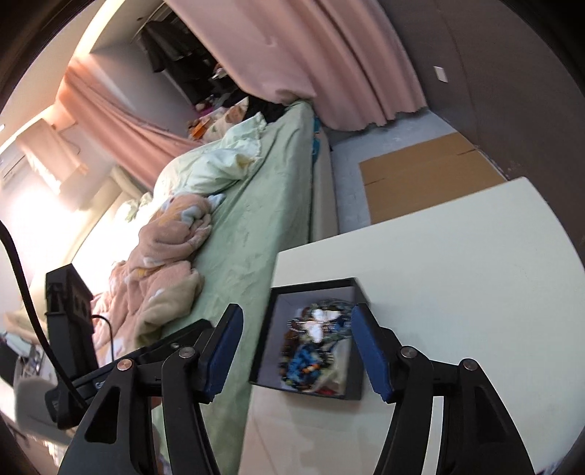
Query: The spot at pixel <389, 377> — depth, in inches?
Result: Its depth is about 2.6 inches.
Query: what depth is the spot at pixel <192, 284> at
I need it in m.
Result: Estimated at 0.425 meters.
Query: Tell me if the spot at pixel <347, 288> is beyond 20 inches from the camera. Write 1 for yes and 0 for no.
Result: 0
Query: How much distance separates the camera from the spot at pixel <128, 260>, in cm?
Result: Its depth is about 55.5 centimeters.
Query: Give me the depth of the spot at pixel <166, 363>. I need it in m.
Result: 0.065 meters.
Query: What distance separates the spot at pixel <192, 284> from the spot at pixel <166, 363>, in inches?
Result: Approximately 15.6 inches.
